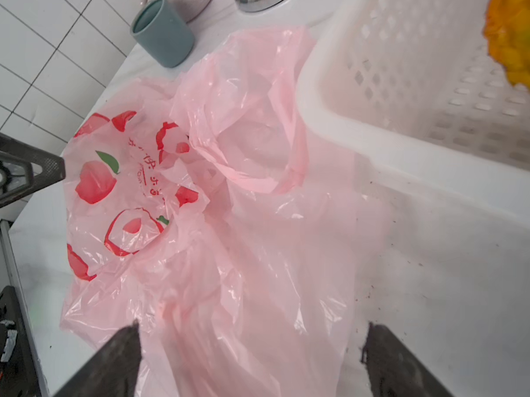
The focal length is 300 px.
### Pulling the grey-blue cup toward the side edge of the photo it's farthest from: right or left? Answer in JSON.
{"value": "right"}

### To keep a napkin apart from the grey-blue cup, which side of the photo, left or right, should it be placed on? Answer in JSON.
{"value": "right"}

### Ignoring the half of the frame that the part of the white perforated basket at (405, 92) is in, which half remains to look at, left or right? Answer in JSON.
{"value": "left"}

